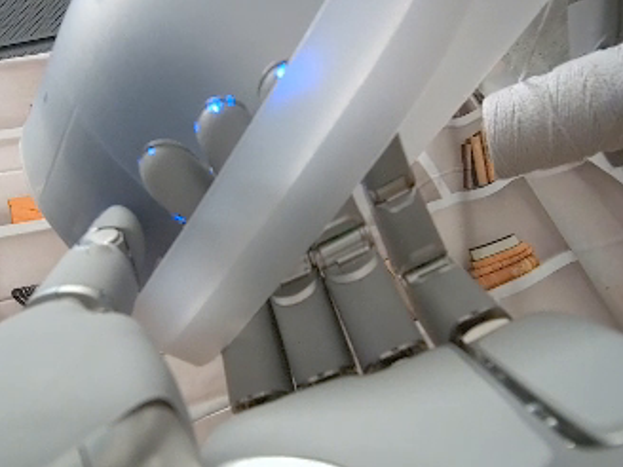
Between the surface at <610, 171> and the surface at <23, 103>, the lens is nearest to the surface at <23, 103>.
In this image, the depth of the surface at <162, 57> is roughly 115 mm.
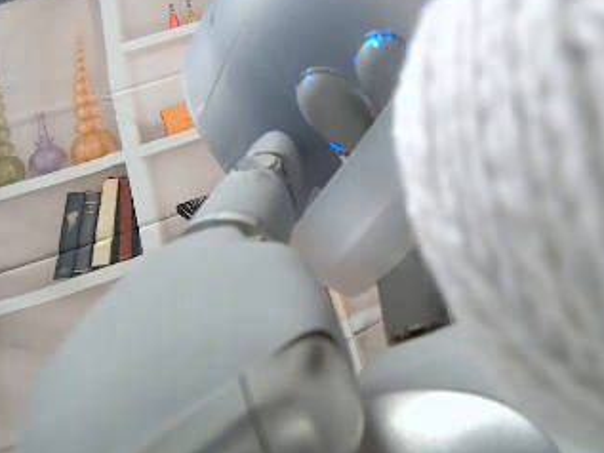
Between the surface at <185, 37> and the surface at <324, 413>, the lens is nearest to the surface at <324, 413>.
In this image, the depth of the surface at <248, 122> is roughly 150 mm.
